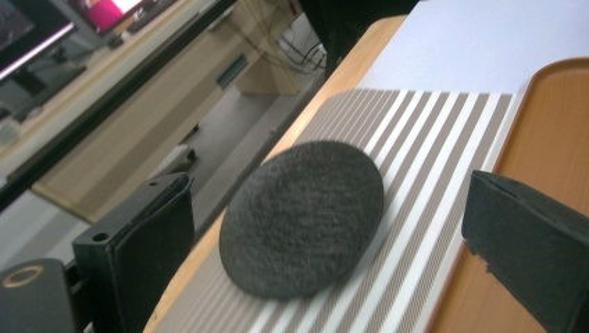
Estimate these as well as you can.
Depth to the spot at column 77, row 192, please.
1119 mm
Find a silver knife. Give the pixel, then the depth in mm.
Not in view
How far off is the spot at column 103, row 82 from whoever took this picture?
1075 mm
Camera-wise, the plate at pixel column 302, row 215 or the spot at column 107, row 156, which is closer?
The plate at pixel column 302, row 215
